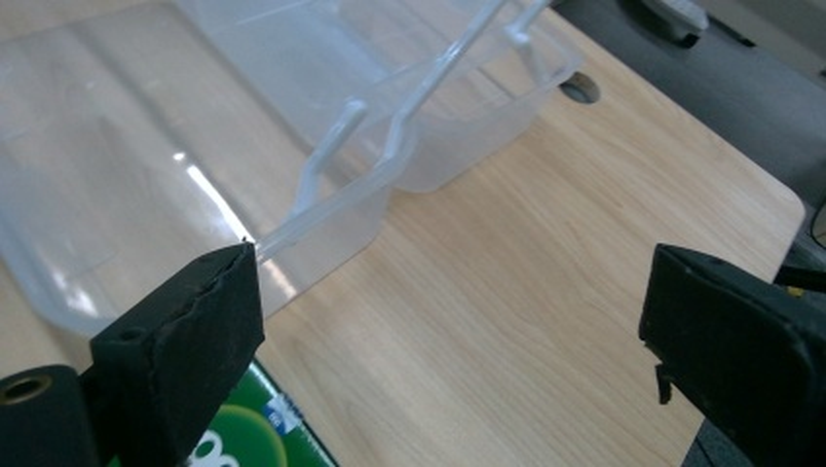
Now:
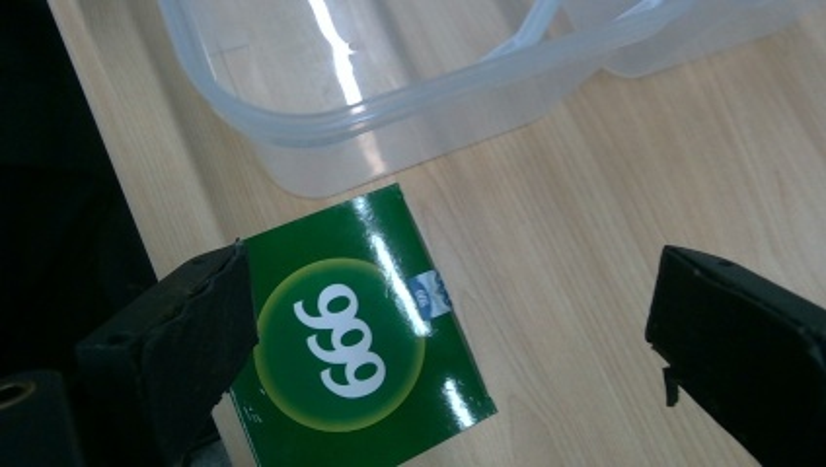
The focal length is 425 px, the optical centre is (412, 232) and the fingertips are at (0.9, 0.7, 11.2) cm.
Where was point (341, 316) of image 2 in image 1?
[208, 459]
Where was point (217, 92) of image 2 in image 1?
[68, 314]
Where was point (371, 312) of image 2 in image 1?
[235, 445]
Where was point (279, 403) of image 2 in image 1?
out of view
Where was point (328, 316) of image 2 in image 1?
[196, 462]
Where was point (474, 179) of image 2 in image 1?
[332, 305]
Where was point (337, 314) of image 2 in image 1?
[204, 458]
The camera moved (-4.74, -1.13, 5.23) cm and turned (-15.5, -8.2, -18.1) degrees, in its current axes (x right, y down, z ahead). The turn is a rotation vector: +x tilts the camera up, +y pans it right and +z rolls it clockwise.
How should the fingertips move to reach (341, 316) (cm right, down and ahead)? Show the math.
In image 1: (208, 459)
Lens distortion: small
With the camera's turn undone = (208, 459) rotated by (15.5, 8.2, 18.1) degrees = (256, 266)
Disparity in x = 256 - 341 = -85 px
Pixels from centre = 256 - 412 = -156 px
Depth = (focal length * move right - pixels from centre * move ahead) / disparity = (425 * (-4.74) - (-156) * 5.23) / (-85) = (-2014.5 - (-815.88)) / (-85) = -1198.62 / (-85) = 14.1 cm
Right of the camera = (x - centre x) * depth / focal length = (341 - 412) * 14.1 / 425 = -2.4 cm
Down from the camera = (y - centre y) * depth / focal length = (316 - 232) * 14.1 / 425 = 2.8 cm
Offset = (right, down, depth) - fingertips = (-2.4, 2.8, 14.1) - (0.9, 0.7, 11.2) = (-3.3, 2.1, 2.9) cm
Between the fingers? no
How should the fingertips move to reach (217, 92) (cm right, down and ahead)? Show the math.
In image 1: (68, 314)
Lens distortion: small
With the camera's turn undone = (68, 314) rotated by (15.5, 8.2, 18.1) degrees = (163, 104)
Disparity in x = 163 - 217 = -54 px
Pixels from centre = 163 - 412 = -249 px
Depth = (focal length * move right - pixels from centre * move ahead) / disparity = (425 * (-4.74) - (-249) * 5.23) / (-54) = (-2014.5 - (-1302.27)) / (-54) = -712.23 / (-54) = 13.2 cm
Right of the camera = (x - centre x) * depth / focal length = (217 - 412) * 13.2 / 425 = -6.1 cm
Down from the camera = (y - centre y) * depth / focal length = (92 - 232) * 13.2 / 425 = -4.3 cm
Offset = (right, down, depth) - fingertips = (-6.1, -4.3, 13.2) - (0.9, 0.7, 11.2) = (-7.0, -5.0, 2.0) cm
Between the fingers? no
